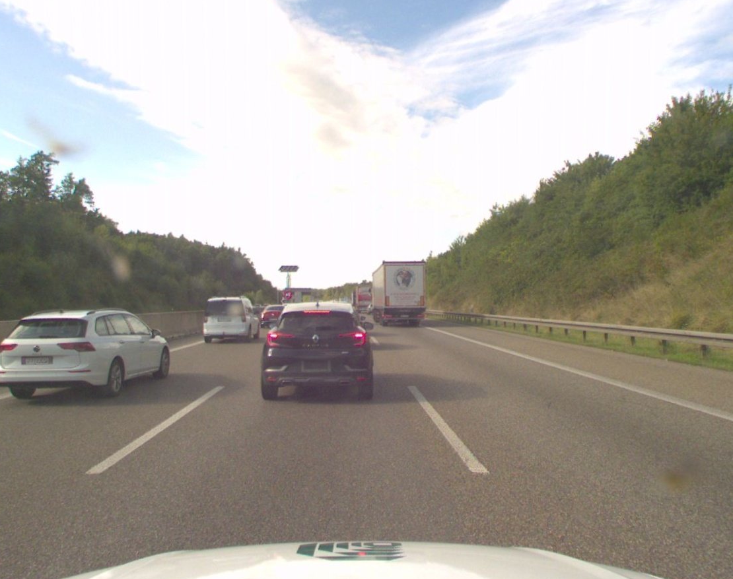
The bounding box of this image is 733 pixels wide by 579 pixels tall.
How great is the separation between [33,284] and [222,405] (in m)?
60.9

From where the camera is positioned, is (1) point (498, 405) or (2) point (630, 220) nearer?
(1) point (498, 405)

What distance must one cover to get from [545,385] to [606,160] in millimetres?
57255

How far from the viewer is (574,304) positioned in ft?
118

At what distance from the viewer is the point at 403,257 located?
38705mm

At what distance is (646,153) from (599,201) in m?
5.00

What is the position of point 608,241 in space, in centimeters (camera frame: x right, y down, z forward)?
(1524, -296, 4126)

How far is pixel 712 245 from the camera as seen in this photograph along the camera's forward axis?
30291 millimetres

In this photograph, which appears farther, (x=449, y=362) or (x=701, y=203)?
(x=701, y=203)

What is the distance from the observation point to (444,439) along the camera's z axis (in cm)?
714

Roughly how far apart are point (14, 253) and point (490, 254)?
54712 mm

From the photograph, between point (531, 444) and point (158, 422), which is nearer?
point (531, 444)

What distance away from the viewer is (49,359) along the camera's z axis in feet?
31.6

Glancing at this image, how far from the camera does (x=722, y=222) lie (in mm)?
31974

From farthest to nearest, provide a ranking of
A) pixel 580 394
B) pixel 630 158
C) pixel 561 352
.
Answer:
pixel 630 158, pixel 561 352, pixel 580 394

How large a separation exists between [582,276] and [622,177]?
20.6m

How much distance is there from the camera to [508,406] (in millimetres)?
9349

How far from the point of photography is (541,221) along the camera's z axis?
71.7 meters

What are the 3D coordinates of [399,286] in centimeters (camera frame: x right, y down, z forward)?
(191, -17, 3882)

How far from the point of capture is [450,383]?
12.1 meters

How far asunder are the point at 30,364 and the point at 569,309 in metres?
30.9

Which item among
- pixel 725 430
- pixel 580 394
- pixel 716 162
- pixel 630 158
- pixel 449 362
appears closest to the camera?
pixel 725 430

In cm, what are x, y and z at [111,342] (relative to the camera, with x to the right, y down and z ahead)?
(-425, 88, 1048)
